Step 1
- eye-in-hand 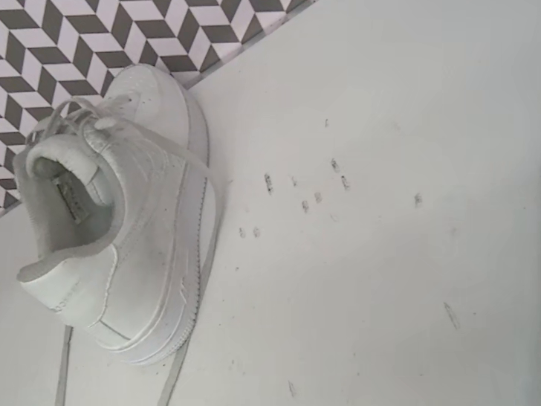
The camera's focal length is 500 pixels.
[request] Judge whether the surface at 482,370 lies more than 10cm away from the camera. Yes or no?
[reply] Yes
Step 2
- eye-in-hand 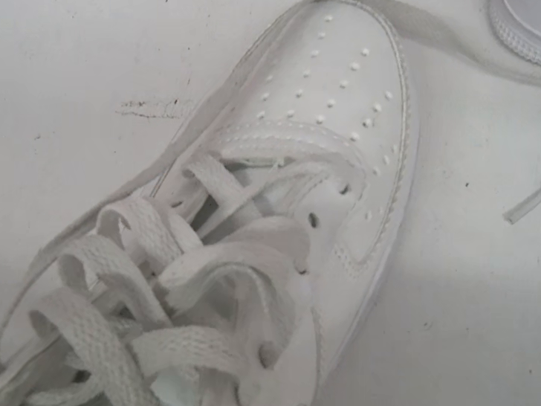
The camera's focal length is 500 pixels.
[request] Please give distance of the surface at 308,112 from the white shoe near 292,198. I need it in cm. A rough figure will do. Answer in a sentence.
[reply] It comes to 3cm.
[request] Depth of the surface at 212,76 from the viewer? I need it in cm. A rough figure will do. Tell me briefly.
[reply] Roughly 24cm.
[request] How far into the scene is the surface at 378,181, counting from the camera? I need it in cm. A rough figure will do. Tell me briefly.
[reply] Approximately 18cm.
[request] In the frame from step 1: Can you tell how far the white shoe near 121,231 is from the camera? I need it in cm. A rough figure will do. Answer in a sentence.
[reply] The depth is 30cm.
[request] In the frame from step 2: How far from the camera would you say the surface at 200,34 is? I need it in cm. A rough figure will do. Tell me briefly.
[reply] Looks like 25cm.
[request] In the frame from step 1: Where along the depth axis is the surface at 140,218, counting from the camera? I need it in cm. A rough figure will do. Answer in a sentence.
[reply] I'd estimate 32cm.
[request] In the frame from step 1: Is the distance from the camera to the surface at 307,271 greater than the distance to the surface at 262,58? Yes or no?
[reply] No
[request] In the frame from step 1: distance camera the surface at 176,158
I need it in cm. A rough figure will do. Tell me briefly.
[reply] Close to 37cm.
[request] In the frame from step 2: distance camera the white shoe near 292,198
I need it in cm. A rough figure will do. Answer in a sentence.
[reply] It's about 17cm away.
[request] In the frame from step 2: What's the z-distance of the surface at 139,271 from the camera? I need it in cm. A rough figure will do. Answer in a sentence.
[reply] It's roughly 11cm from the lens.
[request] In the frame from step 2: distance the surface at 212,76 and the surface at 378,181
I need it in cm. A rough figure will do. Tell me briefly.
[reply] Straight line: 10cm.
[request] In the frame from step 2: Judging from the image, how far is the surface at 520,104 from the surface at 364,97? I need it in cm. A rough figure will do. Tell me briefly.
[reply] ~7cm
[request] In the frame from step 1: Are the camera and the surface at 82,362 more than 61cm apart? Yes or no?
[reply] No
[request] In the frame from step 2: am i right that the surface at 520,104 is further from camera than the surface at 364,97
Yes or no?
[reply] Yes
